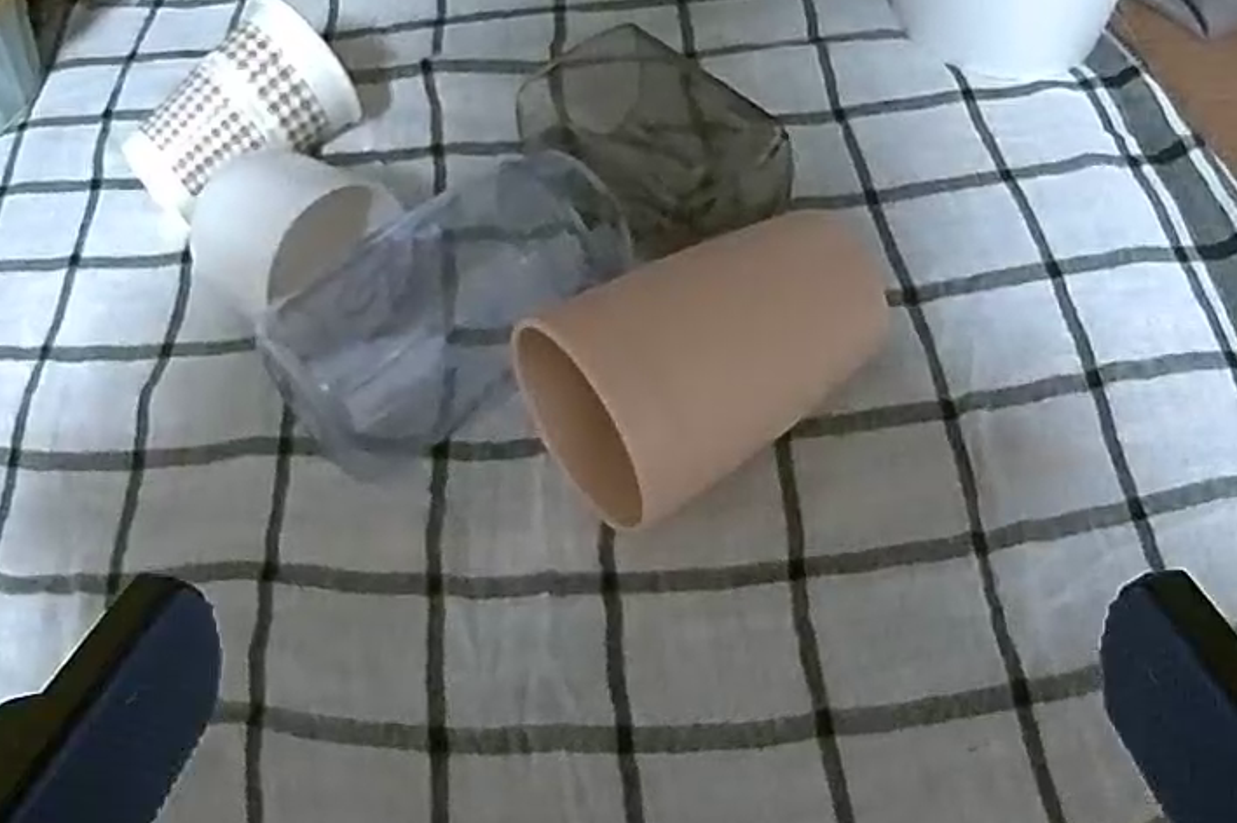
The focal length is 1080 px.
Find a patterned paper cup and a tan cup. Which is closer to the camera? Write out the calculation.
Patterned paper cup: at (269, 86), depth ≈ 43.3 cm
Tan cup: at (665, 377), depth ≈ 30.6 cm
Comparison: 30.6 < 43.3
Answer: tan cup
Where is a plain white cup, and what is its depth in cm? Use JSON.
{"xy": [278, 218], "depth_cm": 36.0}
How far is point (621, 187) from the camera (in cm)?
37.8
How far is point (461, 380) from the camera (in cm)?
33.9
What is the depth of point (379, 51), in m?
0.53
